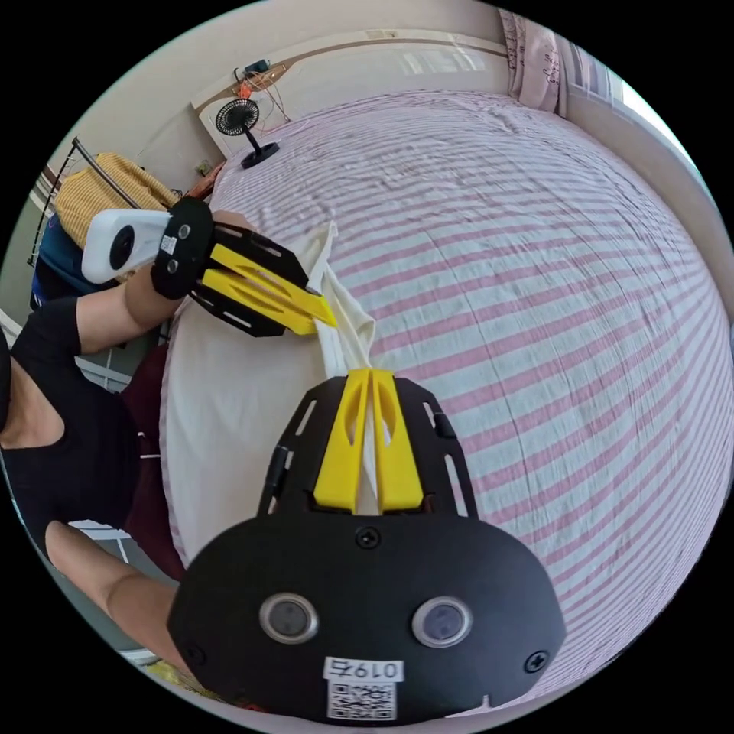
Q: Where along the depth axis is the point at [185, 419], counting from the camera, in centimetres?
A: The depth is 28.7 cm.
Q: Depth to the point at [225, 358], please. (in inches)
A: Close to 11.9 in.
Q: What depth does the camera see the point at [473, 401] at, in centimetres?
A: Looks like 21.4 cm.
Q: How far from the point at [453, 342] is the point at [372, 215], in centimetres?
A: Just about 29.2 cm.
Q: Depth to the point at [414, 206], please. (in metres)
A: Somewhere near 0.327 m.
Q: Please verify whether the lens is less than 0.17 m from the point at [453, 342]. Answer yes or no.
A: No
